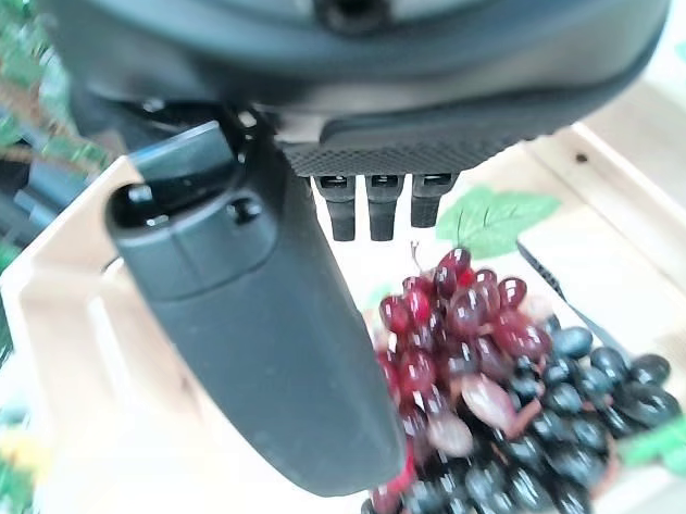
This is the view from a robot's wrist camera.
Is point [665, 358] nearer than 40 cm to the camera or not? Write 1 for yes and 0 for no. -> 1
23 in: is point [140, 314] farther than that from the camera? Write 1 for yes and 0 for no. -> 0
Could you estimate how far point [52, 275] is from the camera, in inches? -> Point [52, 275] sits about 8.0 in away.
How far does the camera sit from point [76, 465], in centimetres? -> About 16.7 cm from the camera.
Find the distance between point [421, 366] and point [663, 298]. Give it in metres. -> Approximately 0.141 m.
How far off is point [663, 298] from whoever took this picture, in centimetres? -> I'd estimate 18.1 cm.
